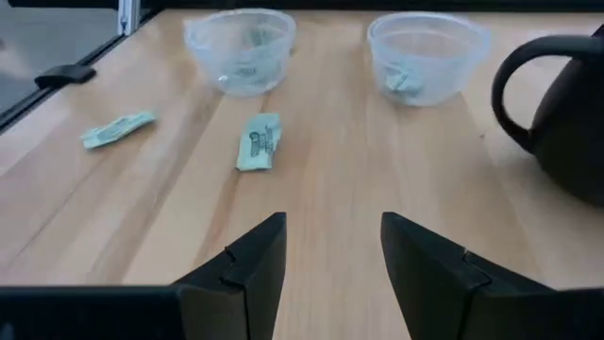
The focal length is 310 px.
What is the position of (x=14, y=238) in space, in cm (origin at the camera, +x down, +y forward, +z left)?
(4.3, 19.3, 18.5)

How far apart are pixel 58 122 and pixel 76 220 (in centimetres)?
13.8

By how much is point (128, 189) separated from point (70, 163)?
0.066 m

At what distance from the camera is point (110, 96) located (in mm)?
311

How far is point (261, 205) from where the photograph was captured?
20.7 cm

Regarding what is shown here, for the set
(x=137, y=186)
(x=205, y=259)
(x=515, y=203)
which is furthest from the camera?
(x=137, y=186)

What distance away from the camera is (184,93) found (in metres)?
0.312

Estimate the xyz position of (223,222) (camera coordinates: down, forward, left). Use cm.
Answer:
(3.3, 19.7, 5.2)

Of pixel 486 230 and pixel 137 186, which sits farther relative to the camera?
pixel 137 186

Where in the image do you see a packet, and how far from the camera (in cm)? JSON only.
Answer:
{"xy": [260, 142], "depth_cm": 24.7}

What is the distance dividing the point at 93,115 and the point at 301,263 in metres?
0.252

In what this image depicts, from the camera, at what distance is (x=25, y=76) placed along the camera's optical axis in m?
0.348

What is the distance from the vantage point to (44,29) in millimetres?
451

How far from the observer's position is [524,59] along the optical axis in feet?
0.592

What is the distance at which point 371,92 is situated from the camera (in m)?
0.303

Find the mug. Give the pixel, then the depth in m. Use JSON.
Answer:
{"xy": [566, 113], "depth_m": 0.177}

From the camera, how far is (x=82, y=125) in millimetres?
278

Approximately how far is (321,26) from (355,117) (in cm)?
21.8

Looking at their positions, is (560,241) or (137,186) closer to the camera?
(560,241)
